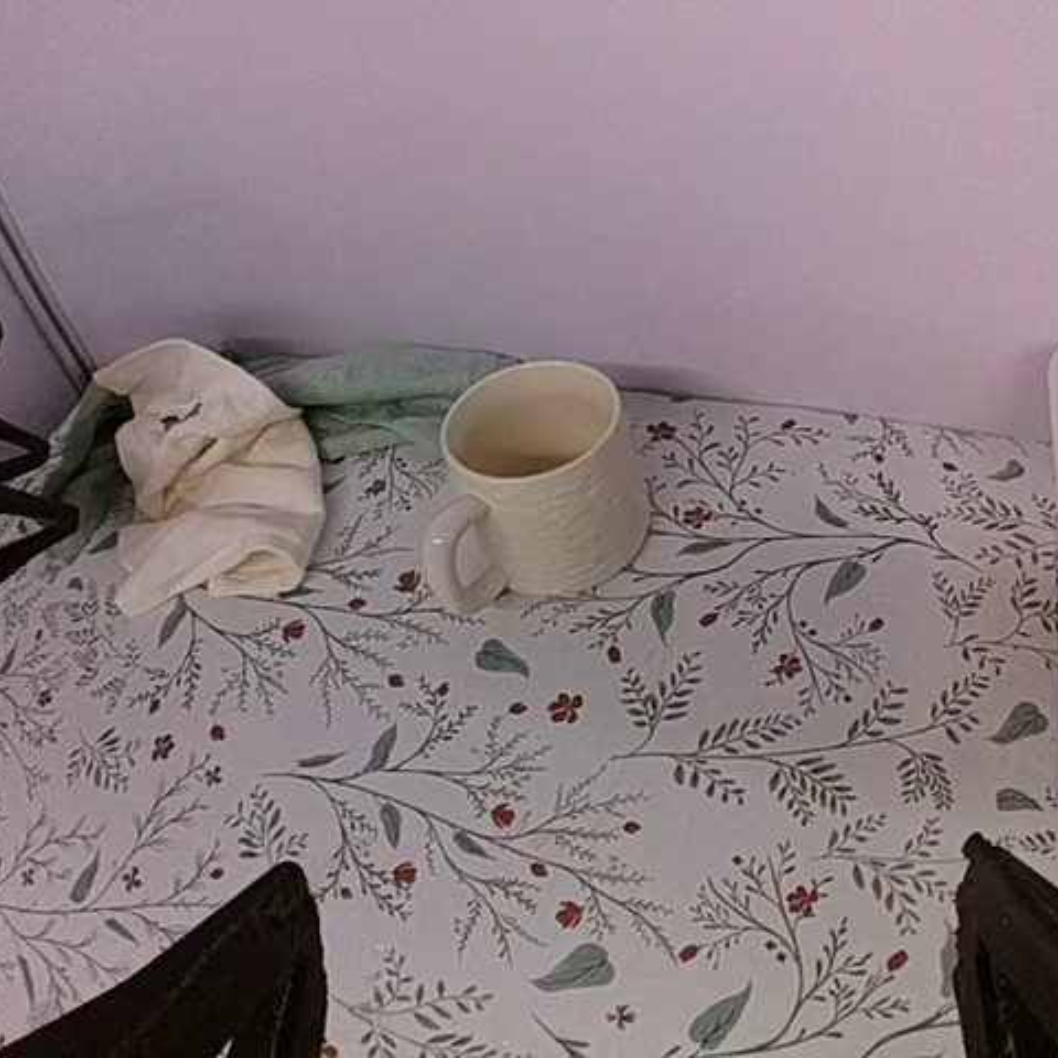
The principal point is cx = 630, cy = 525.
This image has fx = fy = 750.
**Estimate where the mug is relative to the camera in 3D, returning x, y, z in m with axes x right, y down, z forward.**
(-0.037, -0.007, 0.344)

